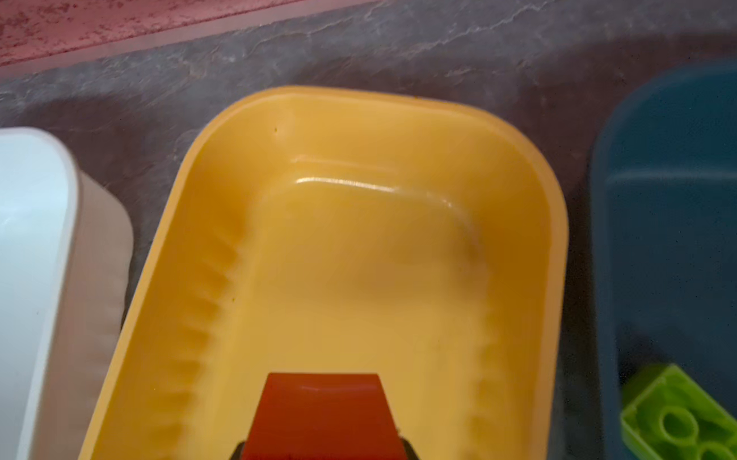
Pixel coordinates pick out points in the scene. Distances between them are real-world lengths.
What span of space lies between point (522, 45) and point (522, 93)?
33mm

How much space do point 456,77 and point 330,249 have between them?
12.9cm

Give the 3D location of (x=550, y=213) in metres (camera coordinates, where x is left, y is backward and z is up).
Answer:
(-0.065, -0.153, 0.005)

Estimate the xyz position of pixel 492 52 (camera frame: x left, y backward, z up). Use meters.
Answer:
(-0.074, -0.255, 0.102)

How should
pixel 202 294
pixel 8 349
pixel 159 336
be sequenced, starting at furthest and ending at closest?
1. pixel 8 349
2. pixel 202 294
3. pixel 159 336

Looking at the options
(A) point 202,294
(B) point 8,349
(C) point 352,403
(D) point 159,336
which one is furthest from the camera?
(B) point 8,349

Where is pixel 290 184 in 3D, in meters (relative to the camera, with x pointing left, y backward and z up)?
(0.047, -0.225, 0.025)

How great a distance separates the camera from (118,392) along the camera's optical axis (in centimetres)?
14.3

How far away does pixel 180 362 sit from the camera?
18.0 centimetres

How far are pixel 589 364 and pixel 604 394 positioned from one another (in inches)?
0.53

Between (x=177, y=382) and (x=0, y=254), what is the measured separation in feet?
0.567

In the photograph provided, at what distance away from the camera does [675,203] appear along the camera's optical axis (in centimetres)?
21.5

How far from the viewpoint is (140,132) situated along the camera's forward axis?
0.257 meters

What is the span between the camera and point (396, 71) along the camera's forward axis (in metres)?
0.256

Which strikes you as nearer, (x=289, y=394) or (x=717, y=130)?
(x=289, y=394)

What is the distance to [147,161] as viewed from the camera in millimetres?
249

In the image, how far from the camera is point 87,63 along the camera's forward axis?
0.922ft

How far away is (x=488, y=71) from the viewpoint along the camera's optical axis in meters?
0.251

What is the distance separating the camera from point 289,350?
0.203 metres

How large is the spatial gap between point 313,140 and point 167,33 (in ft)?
0.614

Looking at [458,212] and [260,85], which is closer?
[458,212]

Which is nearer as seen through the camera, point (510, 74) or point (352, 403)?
point (352, 403)

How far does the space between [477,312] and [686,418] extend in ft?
0.280
